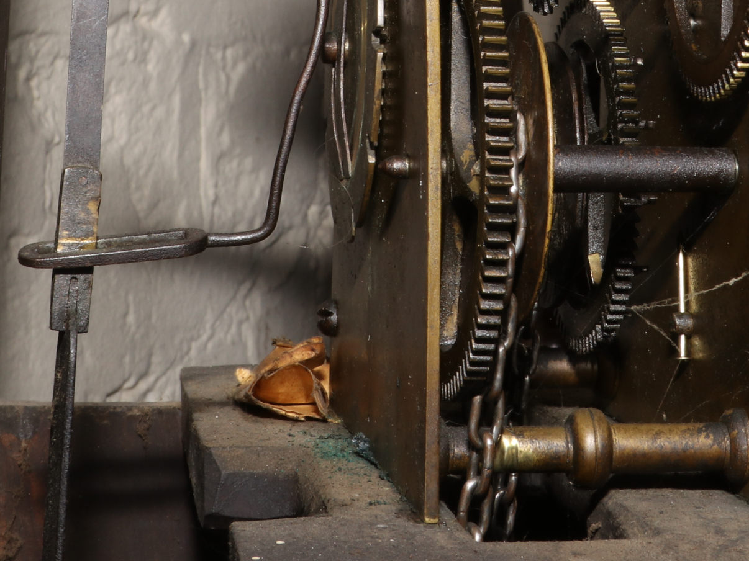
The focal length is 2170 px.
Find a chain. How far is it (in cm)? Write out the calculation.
Pixel: (495, 406)
Opposite edges: (481, 540), (518, 156)
Apparent size = sqrt((518 - 481)^2 + (540 - 156)^2) = 386 px
True size: about 6.8 cm
Distance from the camera = focal length * true size / apparent size = 2170 * 6.8 / 386 = 38.2 cm
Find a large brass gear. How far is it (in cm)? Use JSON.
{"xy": [473, 172], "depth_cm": 40.8}
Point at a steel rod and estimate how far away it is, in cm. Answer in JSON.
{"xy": [319, 20], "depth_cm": 42.4}
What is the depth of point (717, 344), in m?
0.419
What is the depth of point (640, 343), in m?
0.463
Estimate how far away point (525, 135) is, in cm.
39.3
